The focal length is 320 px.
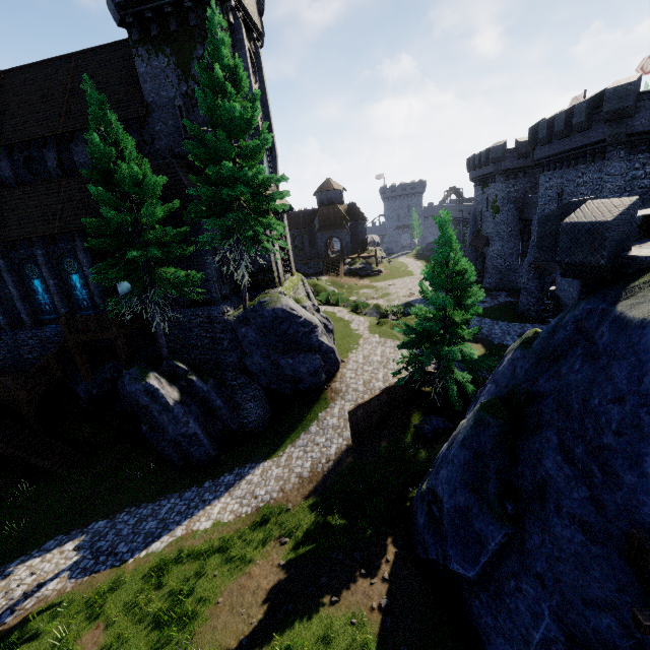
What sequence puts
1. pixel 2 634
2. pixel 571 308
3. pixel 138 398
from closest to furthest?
pixel 571 308 < pixel 2 634 < pixel 138 398

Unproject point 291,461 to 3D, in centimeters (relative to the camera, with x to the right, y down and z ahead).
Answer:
(-176, 728, 1733)

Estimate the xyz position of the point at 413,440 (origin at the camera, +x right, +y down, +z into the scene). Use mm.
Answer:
(4841, 6279, 17703)

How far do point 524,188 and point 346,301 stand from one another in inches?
1015

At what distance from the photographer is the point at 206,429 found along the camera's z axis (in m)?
19.6

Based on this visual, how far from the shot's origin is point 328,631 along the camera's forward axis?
34.2ft

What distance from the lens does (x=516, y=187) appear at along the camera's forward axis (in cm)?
3938

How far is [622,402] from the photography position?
7.17 meters

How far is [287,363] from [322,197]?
49088mm

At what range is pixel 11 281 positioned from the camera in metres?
21.5

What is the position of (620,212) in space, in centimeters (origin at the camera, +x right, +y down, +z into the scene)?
(824, -313, 908)

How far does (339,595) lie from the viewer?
11406 mm

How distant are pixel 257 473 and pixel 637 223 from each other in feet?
67.8

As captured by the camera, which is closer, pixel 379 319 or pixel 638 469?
pixel 638 469

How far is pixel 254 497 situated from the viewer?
52.2ft

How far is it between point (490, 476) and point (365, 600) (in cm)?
611

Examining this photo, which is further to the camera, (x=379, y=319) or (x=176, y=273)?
(x=379, y=319)

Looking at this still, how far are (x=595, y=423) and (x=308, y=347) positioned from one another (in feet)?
46.6

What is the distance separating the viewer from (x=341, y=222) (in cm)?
5819

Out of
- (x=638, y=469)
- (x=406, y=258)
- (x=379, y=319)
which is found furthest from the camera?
(x=406, y=258)

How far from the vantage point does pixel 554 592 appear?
7902mm

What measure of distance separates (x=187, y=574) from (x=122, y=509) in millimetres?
6085

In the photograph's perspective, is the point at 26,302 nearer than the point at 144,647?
No
